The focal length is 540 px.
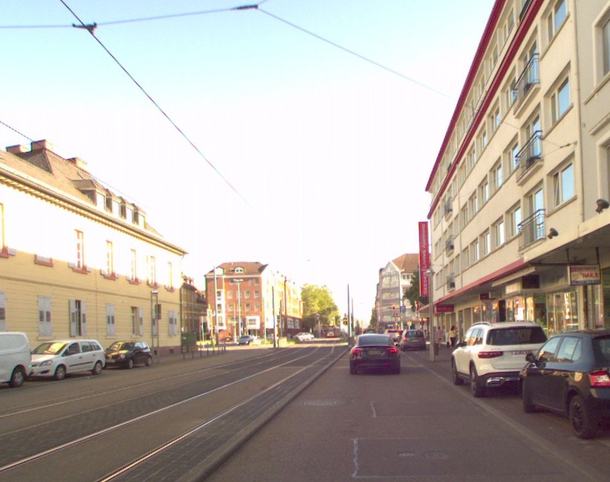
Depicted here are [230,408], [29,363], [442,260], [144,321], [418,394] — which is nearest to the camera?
[230,408]

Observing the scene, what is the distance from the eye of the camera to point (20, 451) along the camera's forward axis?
7006 mm

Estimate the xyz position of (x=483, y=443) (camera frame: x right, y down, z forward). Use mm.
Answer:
(2376, 2633, 6651)

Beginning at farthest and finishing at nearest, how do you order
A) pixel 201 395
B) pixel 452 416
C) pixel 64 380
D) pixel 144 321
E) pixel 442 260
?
pixel 442 260 > pixel 144 321 > pixel 64 380 > pixel 201 395 > pixel 452 416

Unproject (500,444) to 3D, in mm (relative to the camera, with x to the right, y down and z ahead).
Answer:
(2596, 2635, 6624)

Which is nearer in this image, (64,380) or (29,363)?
(29,363)

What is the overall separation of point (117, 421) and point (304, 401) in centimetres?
401

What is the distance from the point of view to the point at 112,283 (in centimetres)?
3652

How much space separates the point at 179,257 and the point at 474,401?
40.9m

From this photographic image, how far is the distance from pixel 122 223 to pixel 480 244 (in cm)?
2287

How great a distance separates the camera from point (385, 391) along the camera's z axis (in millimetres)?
13173

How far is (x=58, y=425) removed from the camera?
9173 millimetres

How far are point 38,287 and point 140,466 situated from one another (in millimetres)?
25495

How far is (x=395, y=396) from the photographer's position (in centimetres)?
1196

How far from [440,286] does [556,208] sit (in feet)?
100

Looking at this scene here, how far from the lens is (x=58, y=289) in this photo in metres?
30.4

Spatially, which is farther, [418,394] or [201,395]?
[201,395]

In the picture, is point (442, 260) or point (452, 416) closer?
point (452, 416)

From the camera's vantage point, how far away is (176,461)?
19.7 feet

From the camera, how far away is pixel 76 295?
32.1 metres

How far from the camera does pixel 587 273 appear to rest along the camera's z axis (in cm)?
1279

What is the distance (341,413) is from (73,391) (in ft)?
35.3

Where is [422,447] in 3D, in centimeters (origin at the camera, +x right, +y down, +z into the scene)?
(153, 262, 656)
